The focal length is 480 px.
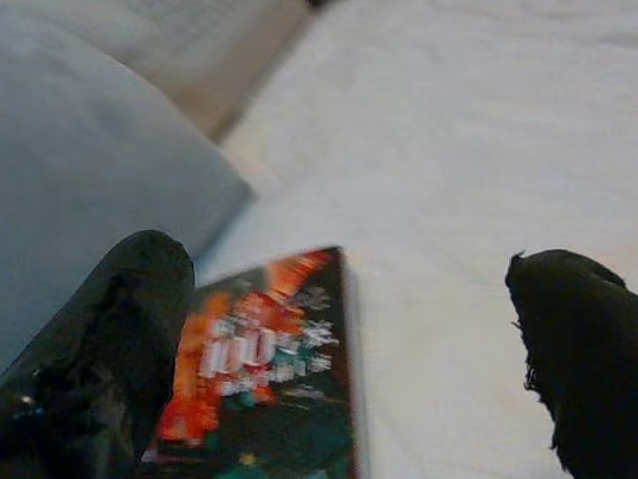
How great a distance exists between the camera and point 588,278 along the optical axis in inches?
3.22

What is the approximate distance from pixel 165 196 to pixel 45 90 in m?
0.102

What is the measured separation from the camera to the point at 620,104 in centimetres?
37.9

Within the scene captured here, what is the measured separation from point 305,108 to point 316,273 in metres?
0.322

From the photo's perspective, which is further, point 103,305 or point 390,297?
point 390,297

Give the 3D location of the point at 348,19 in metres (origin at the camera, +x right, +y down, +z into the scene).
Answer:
(0.050, -0.378, 0.815)

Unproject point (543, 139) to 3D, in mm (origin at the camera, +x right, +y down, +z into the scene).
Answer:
(175, -78, 374)

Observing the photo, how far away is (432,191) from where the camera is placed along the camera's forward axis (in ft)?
1.196

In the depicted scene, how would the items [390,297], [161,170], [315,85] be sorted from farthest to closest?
[315,85]
[161,170]
[390,297]

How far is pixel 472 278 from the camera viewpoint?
0.286m

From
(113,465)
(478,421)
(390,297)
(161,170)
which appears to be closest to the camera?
(113,465)

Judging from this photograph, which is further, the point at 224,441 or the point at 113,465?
the point at 224,441

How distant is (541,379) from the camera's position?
9.1 centimetres

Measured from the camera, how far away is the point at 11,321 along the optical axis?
247 mm

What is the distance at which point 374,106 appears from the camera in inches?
20.31

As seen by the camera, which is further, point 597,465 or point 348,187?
point 348,187

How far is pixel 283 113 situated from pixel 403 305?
365mm

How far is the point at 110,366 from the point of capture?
0.219 feet

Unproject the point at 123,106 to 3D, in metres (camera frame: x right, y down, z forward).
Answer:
(-0.143, -0.097, 0.345)

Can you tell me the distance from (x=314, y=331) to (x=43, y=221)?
166mm

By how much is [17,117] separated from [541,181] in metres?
0.344

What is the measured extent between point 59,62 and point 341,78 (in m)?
0.355

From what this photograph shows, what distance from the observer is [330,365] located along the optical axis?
0.816ft
